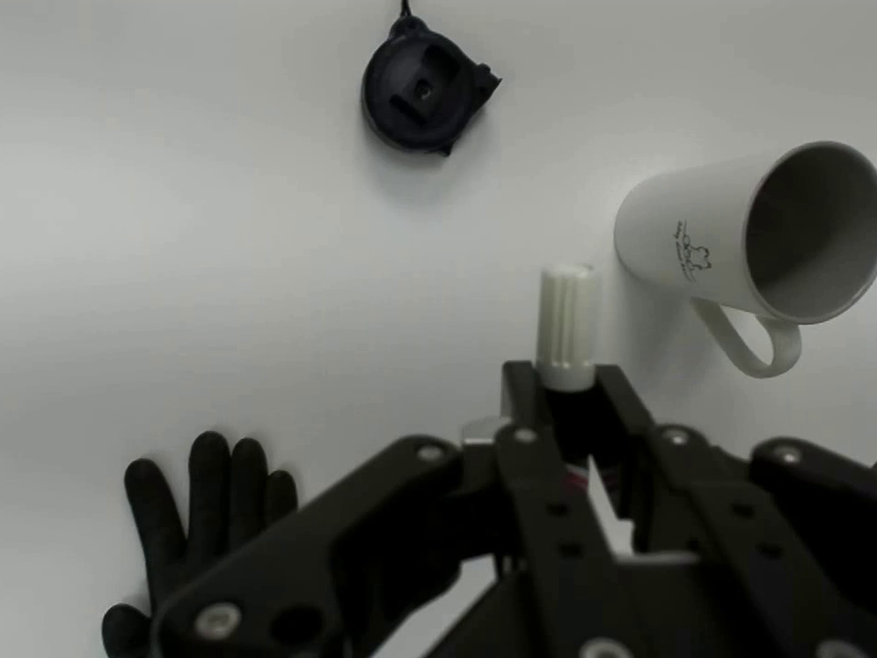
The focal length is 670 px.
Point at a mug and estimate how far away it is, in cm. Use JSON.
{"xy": [809, 231], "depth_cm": 34.8}
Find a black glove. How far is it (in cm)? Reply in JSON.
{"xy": [241, 496], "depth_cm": 37.1}
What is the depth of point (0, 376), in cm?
34.5
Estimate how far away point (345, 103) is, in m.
0.37
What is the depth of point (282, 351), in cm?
38.3
